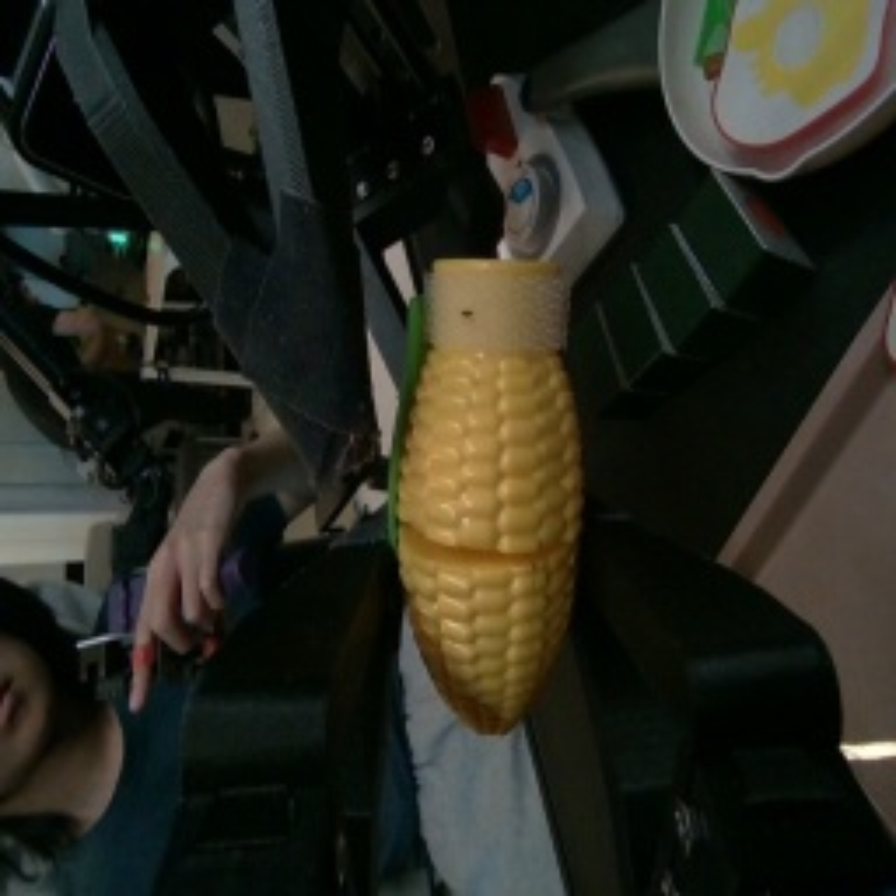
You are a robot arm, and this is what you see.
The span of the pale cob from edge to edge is 3.1 cm.
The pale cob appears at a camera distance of 8.9 cm.
